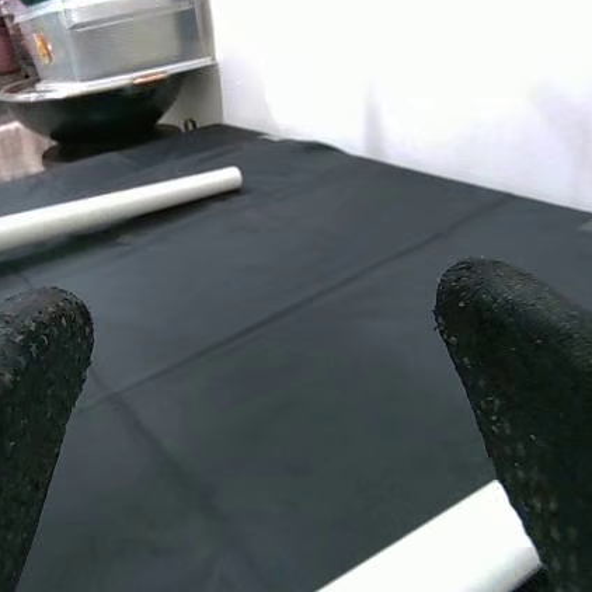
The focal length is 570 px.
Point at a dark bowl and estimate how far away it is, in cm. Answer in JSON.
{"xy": [69, 115], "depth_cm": 101.6}
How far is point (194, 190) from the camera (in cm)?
67.2
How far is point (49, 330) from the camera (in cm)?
8.4
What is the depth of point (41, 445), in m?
0.08
